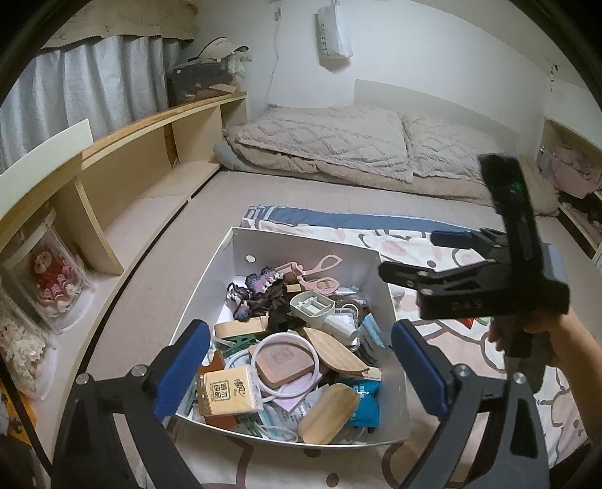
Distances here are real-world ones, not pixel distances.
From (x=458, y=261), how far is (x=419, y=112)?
0.864 metres

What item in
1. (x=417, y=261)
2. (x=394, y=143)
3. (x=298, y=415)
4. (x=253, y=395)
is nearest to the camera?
(x=253, y=395)

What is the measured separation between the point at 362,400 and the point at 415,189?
2.645 feet

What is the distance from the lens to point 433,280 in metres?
0.136

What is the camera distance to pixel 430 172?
2.569 feet

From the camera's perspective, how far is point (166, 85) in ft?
2.311

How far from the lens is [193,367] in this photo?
88 mm

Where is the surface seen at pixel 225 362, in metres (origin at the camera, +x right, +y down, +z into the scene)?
(-0.098, 0.140, 0.276)

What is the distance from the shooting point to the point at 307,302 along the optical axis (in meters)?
0.332

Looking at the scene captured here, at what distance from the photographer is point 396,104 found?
91.5 cm

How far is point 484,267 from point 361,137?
2.757 ft

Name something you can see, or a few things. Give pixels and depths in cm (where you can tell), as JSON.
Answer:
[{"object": "white ring", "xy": [282, 361]}, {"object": "white open box", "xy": [301, 250], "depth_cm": 40.0}, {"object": "wooden shelf", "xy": [124, 151], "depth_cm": 56.7}, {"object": "tissue pack", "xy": [230, 391], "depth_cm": 20.7}, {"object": "pink eyelash curler", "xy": [308, 272], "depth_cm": 39.5}, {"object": "blue packet", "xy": [363, 403], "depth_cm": 24.2}]

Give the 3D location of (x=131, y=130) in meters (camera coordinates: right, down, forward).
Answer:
(-0.369, -0.281, 0.352)

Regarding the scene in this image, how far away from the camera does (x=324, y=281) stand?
37.7 centimetres

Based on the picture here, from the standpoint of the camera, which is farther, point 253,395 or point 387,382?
point 387,382

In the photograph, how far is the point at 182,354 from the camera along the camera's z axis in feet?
0.262

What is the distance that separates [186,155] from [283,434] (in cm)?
107.2

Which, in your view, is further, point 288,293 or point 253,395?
point 288,293
